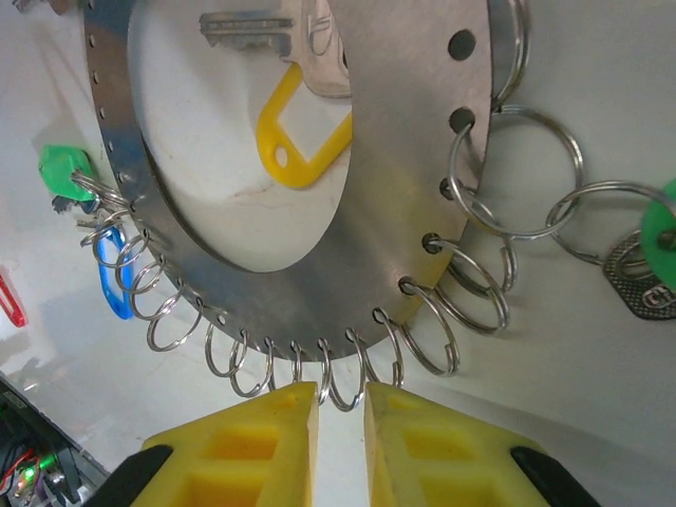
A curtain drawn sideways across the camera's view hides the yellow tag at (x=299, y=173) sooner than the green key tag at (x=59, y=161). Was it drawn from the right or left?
Right.

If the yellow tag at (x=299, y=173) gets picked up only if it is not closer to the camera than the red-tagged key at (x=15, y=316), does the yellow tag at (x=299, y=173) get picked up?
No.

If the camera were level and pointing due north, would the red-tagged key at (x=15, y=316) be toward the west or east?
West.

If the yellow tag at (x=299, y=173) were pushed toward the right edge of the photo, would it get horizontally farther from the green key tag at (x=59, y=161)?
Yes.

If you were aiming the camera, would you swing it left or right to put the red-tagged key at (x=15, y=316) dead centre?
Left.

